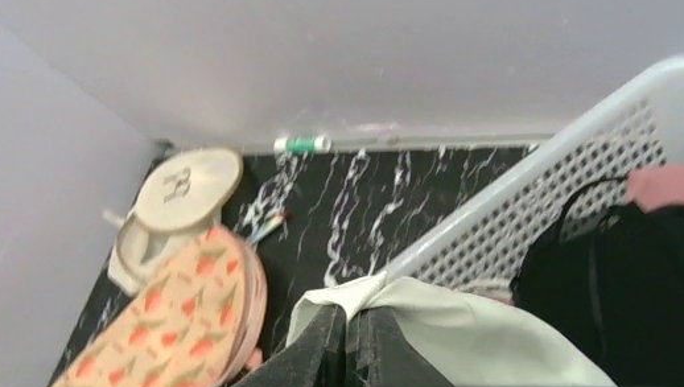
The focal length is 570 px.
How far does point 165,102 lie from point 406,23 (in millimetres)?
409

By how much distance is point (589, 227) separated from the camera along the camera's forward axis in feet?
1.280

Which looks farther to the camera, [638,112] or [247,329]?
[247,329]

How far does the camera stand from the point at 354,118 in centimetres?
70.1

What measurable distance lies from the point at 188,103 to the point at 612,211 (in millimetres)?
583

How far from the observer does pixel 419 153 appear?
64.9 cm

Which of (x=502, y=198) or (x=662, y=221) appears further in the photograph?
(x=502, y=198)

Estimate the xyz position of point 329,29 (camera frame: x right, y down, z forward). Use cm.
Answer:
(-1.1, -16.1, 58.5)

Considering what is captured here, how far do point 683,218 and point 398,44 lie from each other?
30.9 centimetres

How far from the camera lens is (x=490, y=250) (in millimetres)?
472

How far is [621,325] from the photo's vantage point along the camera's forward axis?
35.6 cm

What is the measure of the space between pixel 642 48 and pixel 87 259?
75.6cm

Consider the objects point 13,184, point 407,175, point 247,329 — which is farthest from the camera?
point 13,184

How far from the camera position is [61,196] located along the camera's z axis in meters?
0.819

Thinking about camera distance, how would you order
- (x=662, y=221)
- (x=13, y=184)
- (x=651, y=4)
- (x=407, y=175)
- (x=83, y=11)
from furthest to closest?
(x=13, y=184)
(x=83, y=11)
(x=407, y=175)
(x=651, y=4)
(x=662, y=221)

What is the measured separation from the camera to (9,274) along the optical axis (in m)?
0.759

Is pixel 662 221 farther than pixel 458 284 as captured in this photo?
No

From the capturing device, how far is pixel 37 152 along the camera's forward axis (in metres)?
0.791

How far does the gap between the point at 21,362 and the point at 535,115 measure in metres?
0.718

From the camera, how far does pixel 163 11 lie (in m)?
0.644

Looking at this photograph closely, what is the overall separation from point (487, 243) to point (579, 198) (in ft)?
0.265

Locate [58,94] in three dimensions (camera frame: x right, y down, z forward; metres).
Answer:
(-0.383, -0.132, 0.816)

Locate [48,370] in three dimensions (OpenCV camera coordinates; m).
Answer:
(-0.405, 0.246, 0.799)
